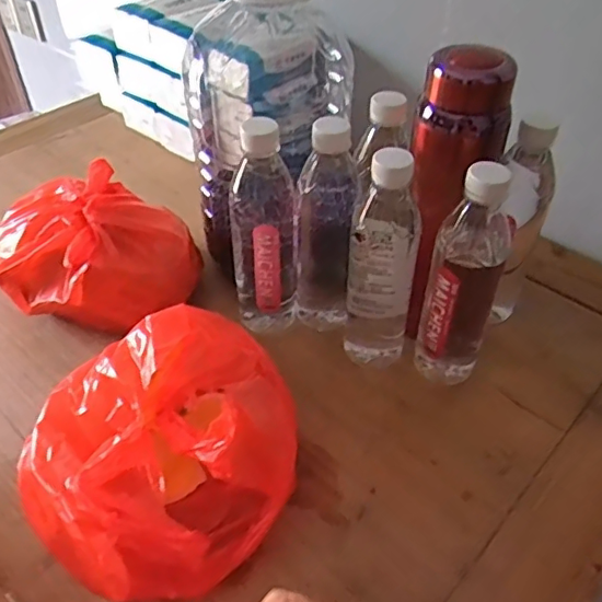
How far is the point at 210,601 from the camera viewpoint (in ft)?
1.53

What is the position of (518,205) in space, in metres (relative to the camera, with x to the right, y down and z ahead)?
(0.211, -0.093, 0.597)

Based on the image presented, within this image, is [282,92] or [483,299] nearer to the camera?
[483,299]

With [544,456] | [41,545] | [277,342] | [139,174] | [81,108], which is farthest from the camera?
[81,108]

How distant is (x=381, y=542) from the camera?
1.618ft

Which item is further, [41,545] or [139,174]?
[139,174]

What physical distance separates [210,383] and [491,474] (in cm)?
26.0

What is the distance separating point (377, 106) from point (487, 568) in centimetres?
39.5

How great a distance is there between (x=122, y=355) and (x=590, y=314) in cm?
49.3

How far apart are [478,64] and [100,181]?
40.1cm

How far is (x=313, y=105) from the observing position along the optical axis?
70.5 centimetres

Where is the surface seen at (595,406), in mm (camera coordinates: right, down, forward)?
(280, 100, 585)

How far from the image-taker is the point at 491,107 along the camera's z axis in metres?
0.48

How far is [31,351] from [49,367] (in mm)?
34

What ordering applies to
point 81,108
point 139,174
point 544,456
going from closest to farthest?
point 544,456, point 139,174, point 81,108

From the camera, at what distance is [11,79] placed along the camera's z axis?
1547 millimetres

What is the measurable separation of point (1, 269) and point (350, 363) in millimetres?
362

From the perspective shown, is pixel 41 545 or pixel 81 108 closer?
pixel 41 545

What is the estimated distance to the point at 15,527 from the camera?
499mm

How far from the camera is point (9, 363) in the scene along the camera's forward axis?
0.61 m

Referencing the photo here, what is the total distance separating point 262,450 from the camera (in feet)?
1.56

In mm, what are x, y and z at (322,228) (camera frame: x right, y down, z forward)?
(19, -66, 561)

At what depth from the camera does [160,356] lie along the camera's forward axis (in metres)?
0.48
